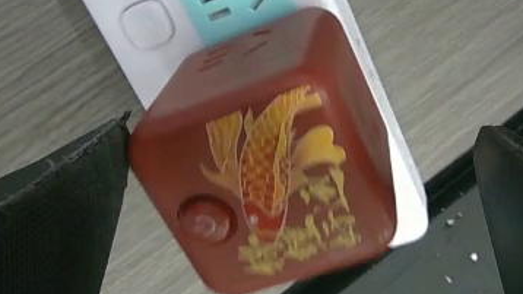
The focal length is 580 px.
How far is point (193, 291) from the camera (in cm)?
24.9
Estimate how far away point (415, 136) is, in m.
0.28
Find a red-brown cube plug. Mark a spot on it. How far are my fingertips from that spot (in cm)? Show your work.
Where the fingertips would meet: pixel (308, 138), depth ≈ 14.9 cm
Red-brown cube plug: pixel (259, 148), depth ≈ 13.5 cm
Forward = object depth - fingertip depth = 13.5 - 14.9 = -1.4 cm
Right of the fingertips ≈ -1.1 cm
Down from the fingertips ≈ 0.1 cm
Distance = sqrt(forward^2 + right^2 + down^2) = sqrt((-1.4)^2 + (-1.1)^2 + 0.1^2) = 1.8 cm
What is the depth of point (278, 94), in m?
0.13
